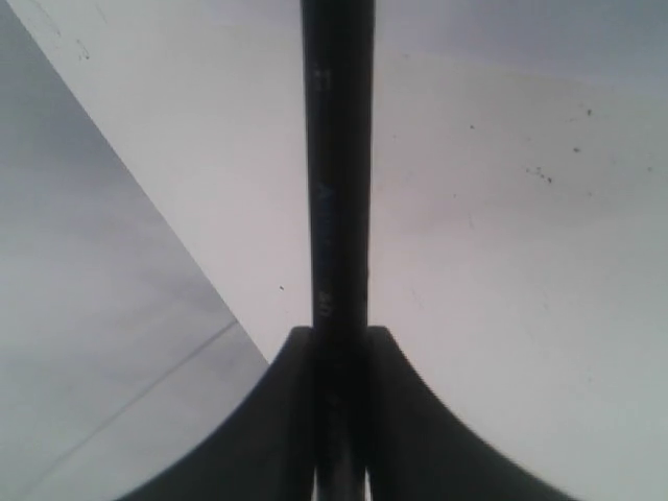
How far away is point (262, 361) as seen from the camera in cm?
34.7

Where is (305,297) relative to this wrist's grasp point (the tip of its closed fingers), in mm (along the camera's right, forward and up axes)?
(-14, 110, 0)

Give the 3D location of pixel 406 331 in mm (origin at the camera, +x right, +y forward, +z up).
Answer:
(28, 194, -39)

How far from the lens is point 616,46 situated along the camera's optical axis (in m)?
0.102

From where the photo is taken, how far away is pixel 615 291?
12.9 cm

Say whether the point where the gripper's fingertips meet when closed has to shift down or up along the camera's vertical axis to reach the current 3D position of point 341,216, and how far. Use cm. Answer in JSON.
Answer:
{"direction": "up", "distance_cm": 3.4}

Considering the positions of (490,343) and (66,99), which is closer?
(490,343)

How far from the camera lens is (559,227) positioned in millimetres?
130

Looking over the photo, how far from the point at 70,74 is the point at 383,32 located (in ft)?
0.683

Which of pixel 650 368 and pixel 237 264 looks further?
pixel 237 264

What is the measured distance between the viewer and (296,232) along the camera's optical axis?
208 mm

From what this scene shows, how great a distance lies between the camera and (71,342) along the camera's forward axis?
0.303 m

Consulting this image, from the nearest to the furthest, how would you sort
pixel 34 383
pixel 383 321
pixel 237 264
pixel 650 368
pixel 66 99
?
pixel 650 368, pixel 383 321, pixel 237 264, pixel 34 383, pixel 66 99

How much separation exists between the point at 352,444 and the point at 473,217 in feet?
0.239

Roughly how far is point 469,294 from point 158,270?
22.8 centimetres

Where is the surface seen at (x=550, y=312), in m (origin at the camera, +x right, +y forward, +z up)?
(0.061, 0.145, -0.024)

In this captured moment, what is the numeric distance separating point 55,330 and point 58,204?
0.074 m

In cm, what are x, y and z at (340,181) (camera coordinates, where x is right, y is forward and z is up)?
(0.1, 8.7, 0.8)

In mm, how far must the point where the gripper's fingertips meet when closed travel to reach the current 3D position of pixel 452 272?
59

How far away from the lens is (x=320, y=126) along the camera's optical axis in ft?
0.277

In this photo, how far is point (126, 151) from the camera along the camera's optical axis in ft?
0.917

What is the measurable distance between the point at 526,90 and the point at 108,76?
0.203 meters

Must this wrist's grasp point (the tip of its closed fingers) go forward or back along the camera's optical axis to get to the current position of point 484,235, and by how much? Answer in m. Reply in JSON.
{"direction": "forward", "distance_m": 0.027}

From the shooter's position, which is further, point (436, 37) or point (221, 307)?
point (221, 307)

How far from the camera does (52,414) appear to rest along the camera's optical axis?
0.953 ft

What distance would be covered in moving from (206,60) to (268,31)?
39mm

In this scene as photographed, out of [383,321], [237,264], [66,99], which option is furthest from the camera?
[66,99]
